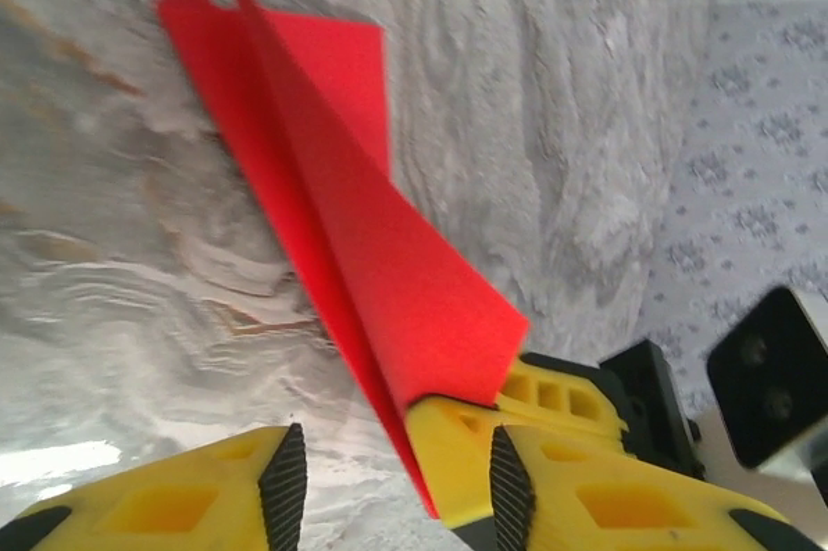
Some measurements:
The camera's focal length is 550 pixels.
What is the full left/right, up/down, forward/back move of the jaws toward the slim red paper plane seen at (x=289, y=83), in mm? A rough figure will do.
25 mm left, 52 mm up, 61 mm forward
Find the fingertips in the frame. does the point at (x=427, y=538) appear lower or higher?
lower
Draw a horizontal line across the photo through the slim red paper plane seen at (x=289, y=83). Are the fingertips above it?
no
